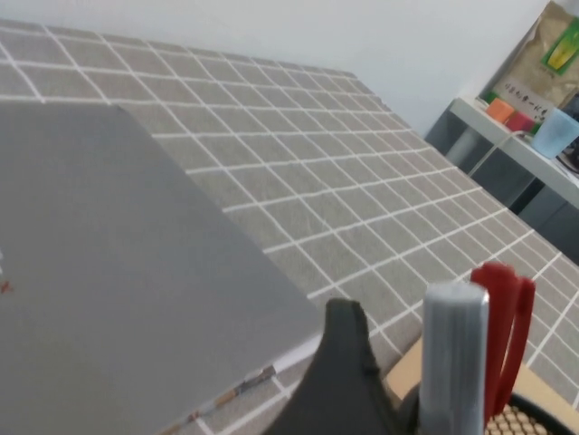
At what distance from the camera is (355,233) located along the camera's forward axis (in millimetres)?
415

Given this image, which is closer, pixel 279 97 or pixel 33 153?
pixel 33 153

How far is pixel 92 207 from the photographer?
0.954ft

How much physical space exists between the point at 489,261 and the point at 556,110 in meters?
0.707

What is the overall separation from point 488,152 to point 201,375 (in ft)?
3.274

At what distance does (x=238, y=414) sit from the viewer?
237 millimetres

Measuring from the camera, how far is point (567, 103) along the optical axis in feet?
3.585

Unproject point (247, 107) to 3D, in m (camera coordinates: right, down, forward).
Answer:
(-0.033, -0.107, 0.500)

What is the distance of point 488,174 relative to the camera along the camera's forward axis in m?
1.167

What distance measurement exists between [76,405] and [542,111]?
1.140m

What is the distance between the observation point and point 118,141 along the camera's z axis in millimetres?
351

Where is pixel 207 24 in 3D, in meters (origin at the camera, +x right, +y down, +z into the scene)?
(-0.074, -0.196, 0.537)

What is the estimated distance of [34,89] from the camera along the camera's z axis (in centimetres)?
35.1

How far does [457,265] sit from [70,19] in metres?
0.370

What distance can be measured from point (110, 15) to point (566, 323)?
46.6 centimetres

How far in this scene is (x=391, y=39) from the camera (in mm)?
784

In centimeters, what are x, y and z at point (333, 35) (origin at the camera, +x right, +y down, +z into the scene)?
(6.2, -23.6, 68.7)

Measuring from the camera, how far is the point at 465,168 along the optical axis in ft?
3.841

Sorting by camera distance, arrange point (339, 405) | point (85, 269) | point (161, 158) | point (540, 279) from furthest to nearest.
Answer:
point (540, 279), point (161, 158), point (85, 269), point (339, 405)

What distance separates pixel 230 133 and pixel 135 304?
0.716 ft

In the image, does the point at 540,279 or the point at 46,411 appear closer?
the point at 46,411

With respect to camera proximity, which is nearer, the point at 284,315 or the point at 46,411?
the point at 46,411

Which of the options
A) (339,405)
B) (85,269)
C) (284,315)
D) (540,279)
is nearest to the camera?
(339,405)
